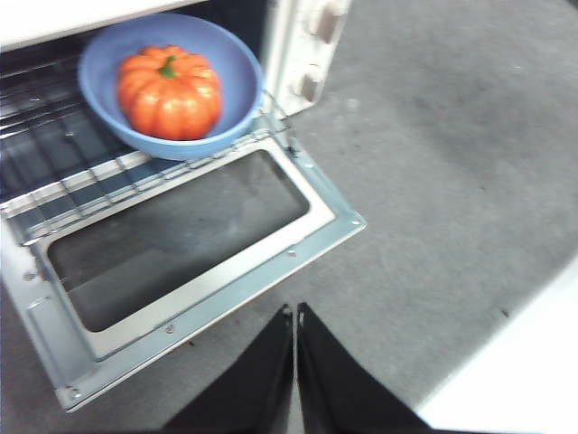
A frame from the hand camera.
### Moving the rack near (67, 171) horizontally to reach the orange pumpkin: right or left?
right

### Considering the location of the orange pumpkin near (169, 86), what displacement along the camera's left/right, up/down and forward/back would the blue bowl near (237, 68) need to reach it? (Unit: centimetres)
4.4 to the left, then 3.4 down, then 5.5 back

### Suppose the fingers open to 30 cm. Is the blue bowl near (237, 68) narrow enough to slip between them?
yes

